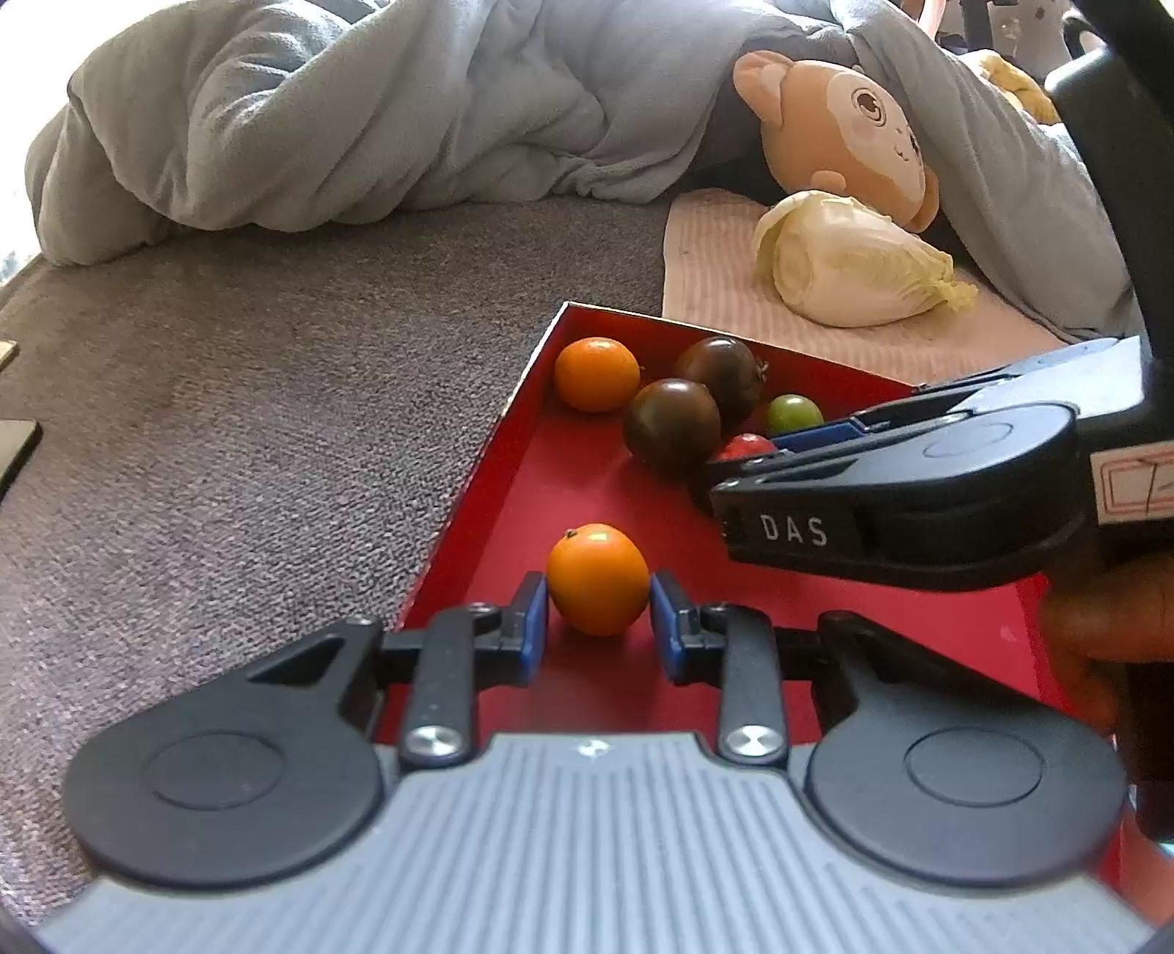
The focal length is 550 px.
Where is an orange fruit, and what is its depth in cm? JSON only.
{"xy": [599, 578], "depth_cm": 14.6}
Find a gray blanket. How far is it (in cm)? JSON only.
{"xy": [353, 125], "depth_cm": 28.0}
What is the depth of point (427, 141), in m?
0.322
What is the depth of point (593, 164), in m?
0.420
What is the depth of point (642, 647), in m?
0.165
